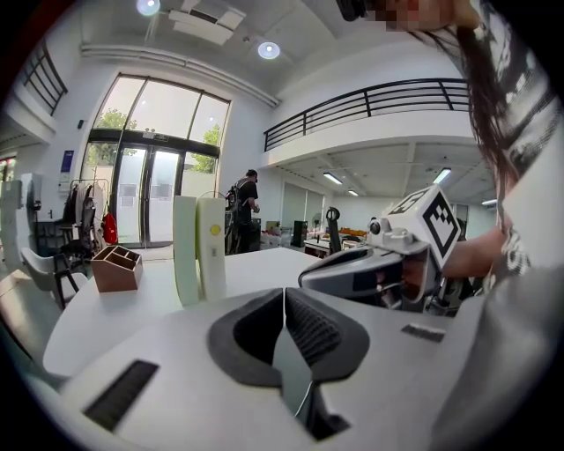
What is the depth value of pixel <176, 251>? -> 0.9 feet
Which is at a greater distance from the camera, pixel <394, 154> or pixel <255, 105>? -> Pixel <255, 105>
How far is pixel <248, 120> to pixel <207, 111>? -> 4.0 feet
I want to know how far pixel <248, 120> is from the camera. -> 11.0 feet
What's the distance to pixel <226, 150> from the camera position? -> 10.2 feet
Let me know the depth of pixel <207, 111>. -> 9.0 feet
